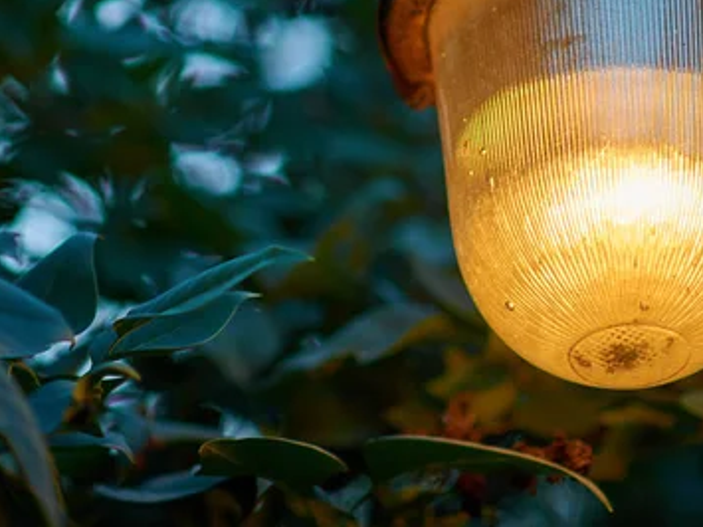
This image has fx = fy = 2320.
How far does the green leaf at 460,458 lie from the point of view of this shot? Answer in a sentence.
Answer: From the viewpoint of this photo, the green leaf at 460,458 is 94.8 cm away.
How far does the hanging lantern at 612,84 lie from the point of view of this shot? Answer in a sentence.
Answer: From the viewpoint of this photo, the hanging lantern at 612,84 is 95.9 cm away.
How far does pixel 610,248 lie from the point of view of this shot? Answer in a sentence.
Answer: From the viewpoint of this photo, pixel 610,248 is 94.4 cm away.
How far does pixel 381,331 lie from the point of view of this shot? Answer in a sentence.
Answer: From the viewpoint of this photo, pixel 381,331 is 115.0 cm away.
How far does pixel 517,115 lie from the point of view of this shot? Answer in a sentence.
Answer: From the viewpoint of this photo, pixel 517,115 is 97.5 cm away.
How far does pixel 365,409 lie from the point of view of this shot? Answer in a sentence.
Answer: From the viewpoint of this photo, pixel 365,409 is 121.1 cm away.
